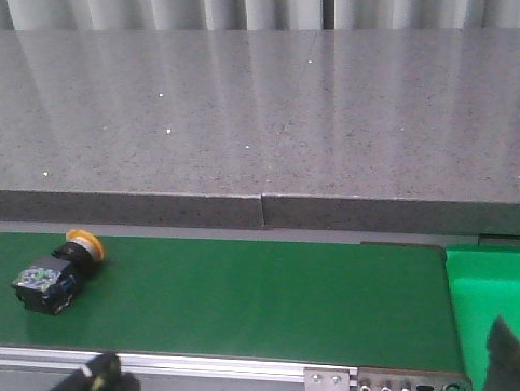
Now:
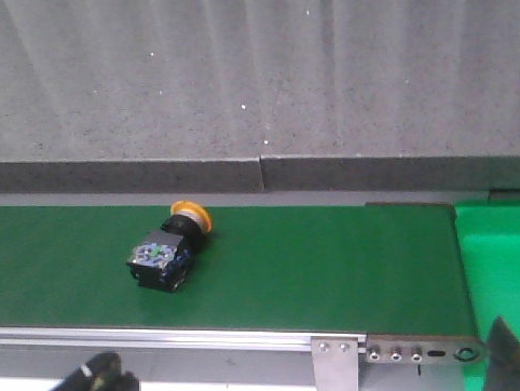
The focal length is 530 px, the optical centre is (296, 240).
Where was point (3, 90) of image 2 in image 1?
[16, 123]
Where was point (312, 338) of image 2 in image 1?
[305, 369]
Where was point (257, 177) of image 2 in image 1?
[257, 213]
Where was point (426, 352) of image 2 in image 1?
[415, 387]
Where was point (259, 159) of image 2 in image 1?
[260, 196]
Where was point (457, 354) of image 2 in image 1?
[445, 390]
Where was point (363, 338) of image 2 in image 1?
[354, 371]
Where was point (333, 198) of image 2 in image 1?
[330, 236]
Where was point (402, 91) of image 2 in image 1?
[398, 138]
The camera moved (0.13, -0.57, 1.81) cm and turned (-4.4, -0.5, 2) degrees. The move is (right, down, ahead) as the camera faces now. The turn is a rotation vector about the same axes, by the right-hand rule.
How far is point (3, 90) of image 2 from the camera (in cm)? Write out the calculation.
Match in image 1: (16, 123)
Lens distortion: small
Without the rotation = (16, 123) rotated by (4.4, 0.5, -2) degrees = (12, 90)
Disparity in x = 12 - 3 = 9 px, too small to triangulate
Depth by eye ~ 68.3 cm
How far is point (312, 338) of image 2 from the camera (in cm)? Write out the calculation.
Match in image 1: (305, 369)
Lens distortion: small
Without the rotation = (305, 369) rotated by (4.4, 0.5, -2) degrees = (313, 326)
Disparity in y = 326 - 338 = -12 px
Pixels from centre = 326 - 240 = 86 px
Depth = (focal length * move down - pixels from centre * move ahead) / disparity = (530 * (-0.57) - 86 * 1.81) / (-12) = (-302.1 - 155.66) / (-12) = -457.76 / (-12) = 38.1 cm
